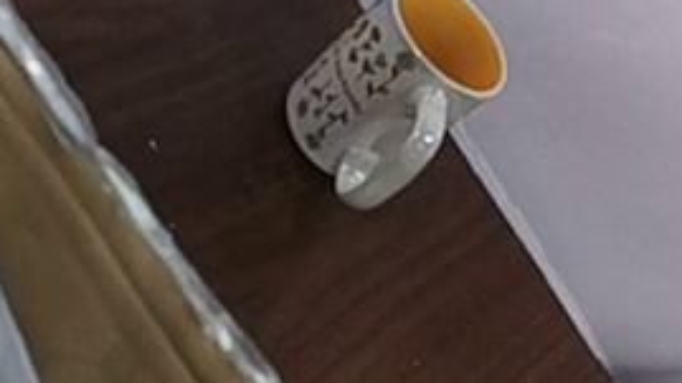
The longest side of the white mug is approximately 5.5 in.
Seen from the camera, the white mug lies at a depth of 19.1 in.
